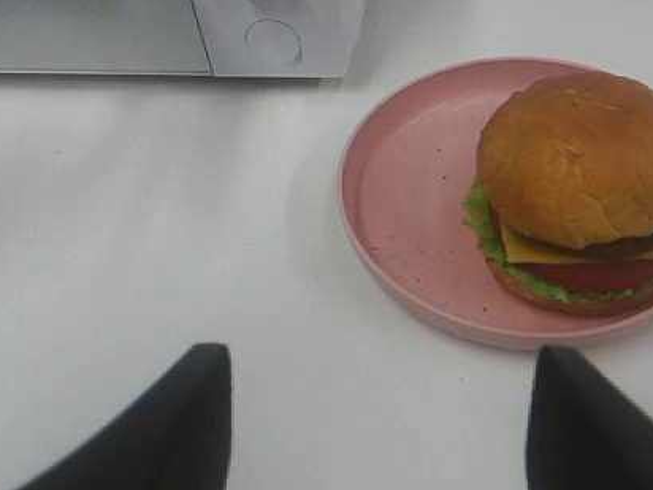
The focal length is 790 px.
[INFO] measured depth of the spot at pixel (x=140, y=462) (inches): 3.5
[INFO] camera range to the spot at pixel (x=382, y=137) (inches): 18.7
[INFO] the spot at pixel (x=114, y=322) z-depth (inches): 17.3
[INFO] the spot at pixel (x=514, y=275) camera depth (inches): 15.5
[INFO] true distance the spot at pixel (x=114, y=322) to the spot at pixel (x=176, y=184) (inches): 3.9
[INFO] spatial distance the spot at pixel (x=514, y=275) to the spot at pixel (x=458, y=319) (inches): 1.5
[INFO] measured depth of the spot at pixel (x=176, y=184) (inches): 19.5
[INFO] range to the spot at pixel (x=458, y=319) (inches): 15.0
